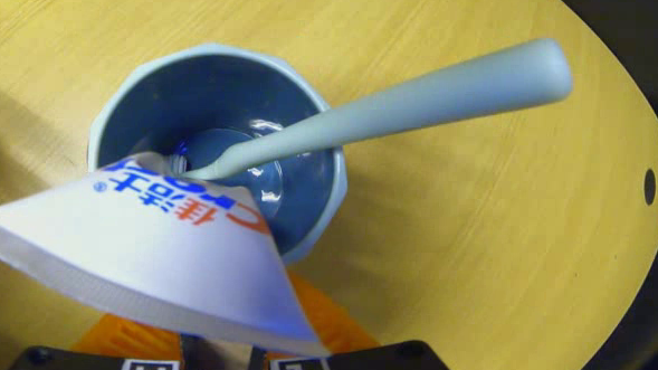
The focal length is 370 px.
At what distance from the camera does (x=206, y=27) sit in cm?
22.5

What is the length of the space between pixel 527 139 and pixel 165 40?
31.5 centimetres

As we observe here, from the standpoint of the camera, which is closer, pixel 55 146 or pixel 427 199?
pixel 55 146

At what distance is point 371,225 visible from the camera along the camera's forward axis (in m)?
0.236

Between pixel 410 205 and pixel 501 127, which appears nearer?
pixel 410 205

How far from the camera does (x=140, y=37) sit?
8.24 inches

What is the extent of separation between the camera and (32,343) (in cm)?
16.1

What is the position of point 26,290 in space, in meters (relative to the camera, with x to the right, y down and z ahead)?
(-0.185, 0.095, 0.166)

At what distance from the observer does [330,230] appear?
0.747 feet

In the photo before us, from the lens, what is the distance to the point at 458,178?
259 millimetres

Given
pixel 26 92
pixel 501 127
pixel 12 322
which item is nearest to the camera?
pixel 12 322

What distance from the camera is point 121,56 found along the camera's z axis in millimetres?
204

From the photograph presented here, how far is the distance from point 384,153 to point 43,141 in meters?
0.235

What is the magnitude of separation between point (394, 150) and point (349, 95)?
0.177ft

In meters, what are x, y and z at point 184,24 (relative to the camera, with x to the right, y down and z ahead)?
(-0.101, -0.132, 0.220)

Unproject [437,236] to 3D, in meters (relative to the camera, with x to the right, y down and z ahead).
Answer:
(0.078, 0.043, 0.247)

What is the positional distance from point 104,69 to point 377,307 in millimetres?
263

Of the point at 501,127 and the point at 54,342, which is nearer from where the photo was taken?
the point at 54,342

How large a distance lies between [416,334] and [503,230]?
4.27 inches

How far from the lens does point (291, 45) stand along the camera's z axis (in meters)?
0.241

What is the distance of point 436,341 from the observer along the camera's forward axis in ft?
0.774

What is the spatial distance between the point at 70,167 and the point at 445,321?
0.286 metres

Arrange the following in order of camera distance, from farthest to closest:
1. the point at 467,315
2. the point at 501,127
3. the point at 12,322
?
the point at 501,127, the point at 467,315, the point at 12,322
